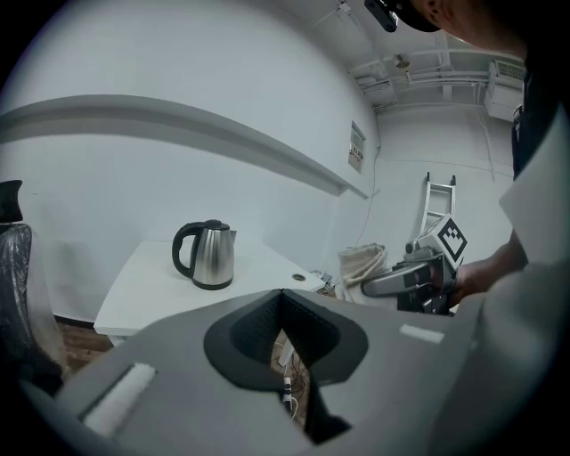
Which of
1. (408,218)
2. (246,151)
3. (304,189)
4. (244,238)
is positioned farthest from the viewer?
(408,218)

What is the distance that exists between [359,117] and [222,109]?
5.681 feet

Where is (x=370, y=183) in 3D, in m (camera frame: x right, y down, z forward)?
(1.343, -0.649, 1.784)

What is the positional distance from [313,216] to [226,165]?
0.914m

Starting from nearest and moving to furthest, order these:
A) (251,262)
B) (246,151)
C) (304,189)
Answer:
(251,262), (246,151), (304,189)

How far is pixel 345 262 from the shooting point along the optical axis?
0.617 ft

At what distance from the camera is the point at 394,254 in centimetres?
157.8

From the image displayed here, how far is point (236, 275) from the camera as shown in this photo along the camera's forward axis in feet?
1.722

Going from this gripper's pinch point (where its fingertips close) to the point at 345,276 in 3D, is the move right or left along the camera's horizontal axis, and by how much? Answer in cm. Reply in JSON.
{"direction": "right", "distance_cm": 8.6}

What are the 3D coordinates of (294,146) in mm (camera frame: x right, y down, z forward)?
(79, -539, 826)

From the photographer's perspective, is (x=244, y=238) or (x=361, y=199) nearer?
(x=244, y=238)

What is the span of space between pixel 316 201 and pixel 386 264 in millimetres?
1194

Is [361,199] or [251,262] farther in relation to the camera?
[361,199]

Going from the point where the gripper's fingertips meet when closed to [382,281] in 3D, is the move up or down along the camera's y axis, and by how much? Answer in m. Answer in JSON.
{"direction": "down", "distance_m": 0.023}

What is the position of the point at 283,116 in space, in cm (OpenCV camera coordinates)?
(0.7, -70.8, 72.1)

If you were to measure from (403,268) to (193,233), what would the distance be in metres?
0.497

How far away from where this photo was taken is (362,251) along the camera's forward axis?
0.592 ft

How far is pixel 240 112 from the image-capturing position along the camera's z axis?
56.6 centimetres

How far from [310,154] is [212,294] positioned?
3.395ft

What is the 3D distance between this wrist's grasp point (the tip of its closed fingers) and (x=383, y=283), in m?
0.139

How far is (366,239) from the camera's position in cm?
187.5

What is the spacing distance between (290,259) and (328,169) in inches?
35.53

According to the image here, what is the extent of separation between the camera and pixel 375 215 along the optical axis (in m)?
1.804

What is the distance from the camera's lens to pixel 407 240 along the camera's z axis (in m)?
1.468

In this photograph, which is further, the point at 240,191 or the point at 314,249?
the point at 314,249

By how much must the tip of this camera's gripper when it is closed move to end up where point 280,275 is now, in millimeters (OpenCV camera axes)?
(-20, 174, 490)

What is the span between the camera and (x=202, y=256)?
37.1 centimetres
